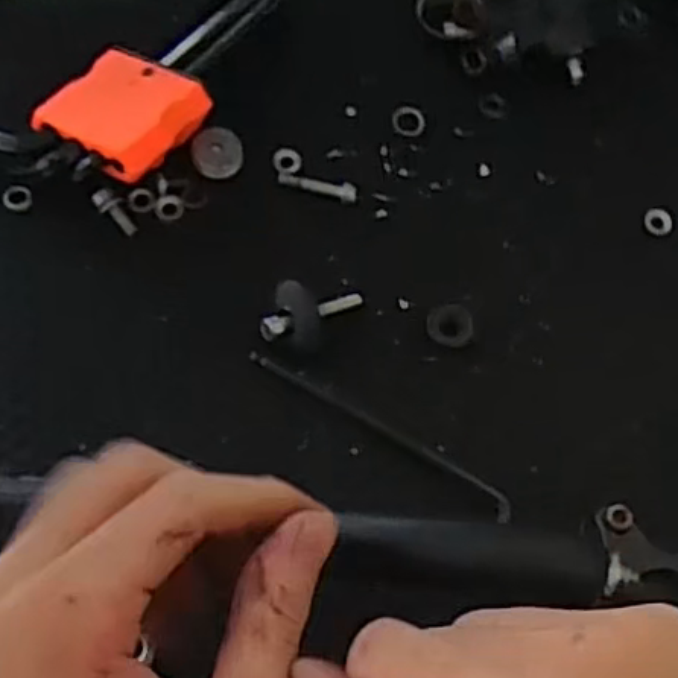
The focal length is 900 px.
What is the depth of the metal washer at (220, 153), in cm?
38.4
